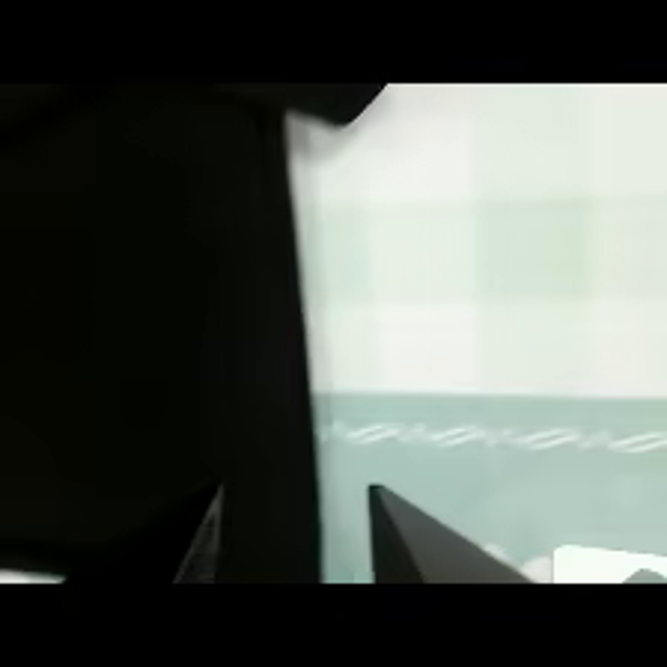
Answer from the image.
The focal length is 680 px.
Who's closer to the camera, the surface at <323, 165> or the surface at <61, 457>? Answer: surface at <323, 165>
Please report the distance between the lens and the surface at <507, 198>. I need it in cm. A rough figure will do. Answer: 26
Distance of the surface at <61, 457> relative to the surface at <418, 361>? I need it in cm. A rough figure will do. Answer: 18
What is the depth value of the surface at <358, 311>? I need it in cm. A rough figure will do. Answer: 28
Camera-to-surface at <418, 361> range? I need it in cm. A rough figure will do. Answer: 28
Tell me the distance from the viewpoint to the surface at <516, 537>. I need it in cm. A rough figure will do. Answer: 30
